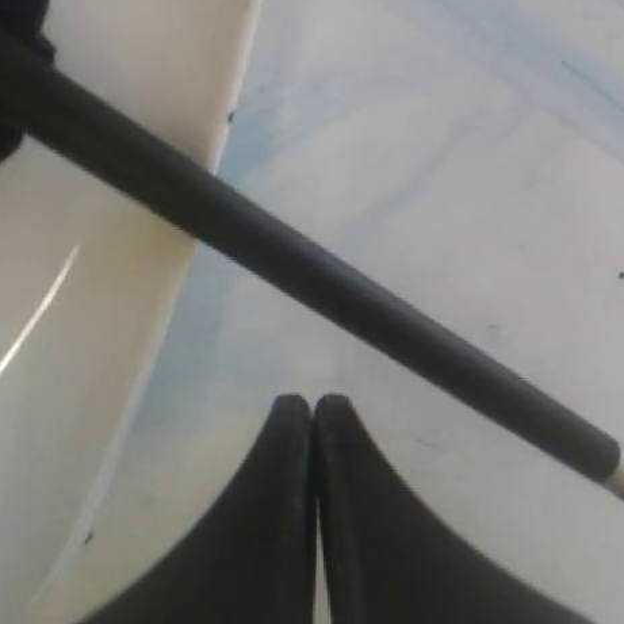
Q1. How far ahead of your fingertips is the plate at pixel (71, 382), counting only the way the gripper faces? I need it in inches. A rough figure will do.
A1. 1

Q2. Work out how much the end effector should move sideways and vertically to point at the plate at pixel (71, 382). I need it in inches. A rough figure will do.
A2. left: 2; up: 0

